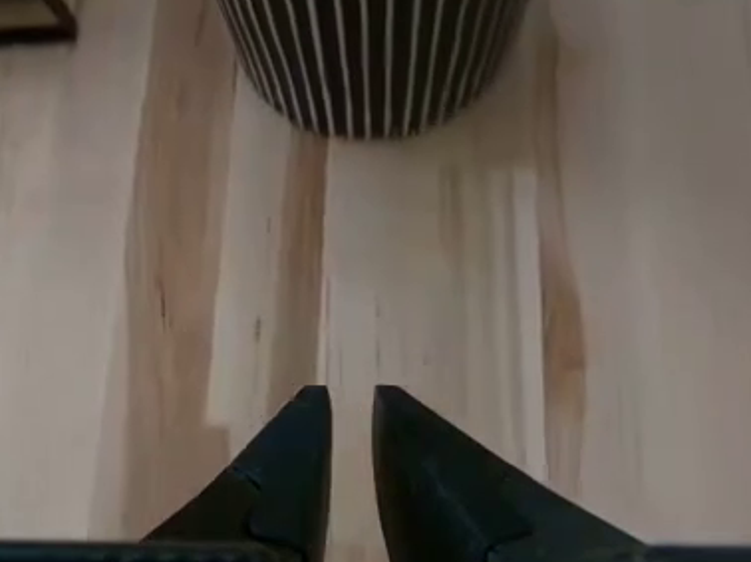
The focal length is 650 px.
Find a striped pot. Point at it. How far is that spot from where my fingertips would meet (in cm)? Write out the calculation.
Where the fingertips would meet: at (358, 416), depth ~ 11.0 cm
Striped pot: at (376, 30), depth ~ 20.5 cm
Forward = object depth - fingertip depth = 20.5 - 11.0 = 9.5 cm
Right of the fingertips ~ 1.5 cm
Down from the fingertips ~ -10.7 cm
Total distance = sqrt(forward**2 + right**2 + down**2) = sqrt(9.5**2 + 1.5**2 + (-10.7)**2) = 14.4 cm
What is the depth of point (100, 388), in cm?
27.1
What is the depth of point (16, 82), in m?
0.31
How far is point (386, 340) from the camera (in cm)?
26.0
